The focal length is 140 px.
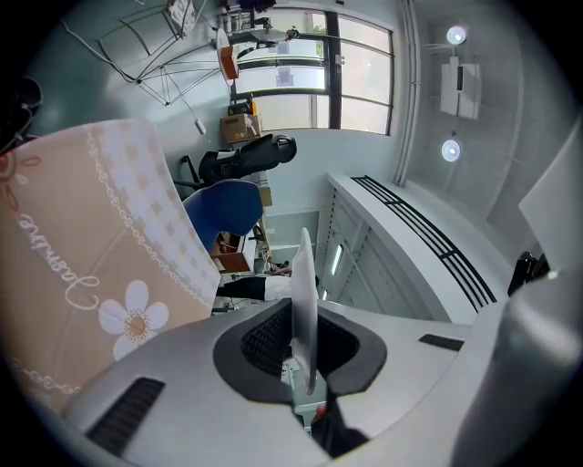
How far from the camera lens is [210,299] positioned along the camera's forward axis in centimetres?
42.9

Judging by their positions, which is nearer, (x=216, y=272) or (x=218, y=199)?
(x=216, y=272)

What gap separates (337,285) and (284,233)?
2313 millimetres

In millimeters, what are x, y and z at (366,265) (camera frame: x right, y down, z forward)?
(1472, 680, 2508)

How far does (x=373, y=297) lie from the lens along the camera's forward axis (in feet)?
7.279

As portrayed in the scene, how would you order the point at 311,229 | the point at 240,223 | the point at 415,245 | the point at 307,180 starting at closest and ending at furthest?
the point at 240,223
the point at 415,245
the point at 307,180
the point at 311,229

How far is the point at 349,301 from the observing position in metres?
3.330

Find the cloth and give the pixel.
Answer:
(81, 254)

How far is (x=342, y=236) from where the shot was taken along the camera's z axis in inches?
138.36

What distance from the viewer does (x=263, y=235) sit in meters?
3.475

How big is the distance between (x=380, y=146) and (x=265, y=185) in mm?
3332

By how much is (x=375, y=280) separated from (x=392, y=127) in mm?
4133

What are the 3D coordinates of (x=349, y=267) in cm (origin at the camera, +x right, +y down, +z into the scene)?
(138.3, 88.0, 316.9)

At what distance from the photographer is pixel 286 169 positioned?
3252 mm

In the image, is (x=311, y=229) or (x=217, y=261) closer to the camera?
(x=217, y=261)

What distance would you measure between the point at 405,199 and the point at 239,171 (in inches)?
142.24

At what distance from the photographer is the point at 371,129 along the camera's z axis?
295.7 cm

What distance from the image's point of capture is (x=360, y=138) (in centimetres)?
292.0
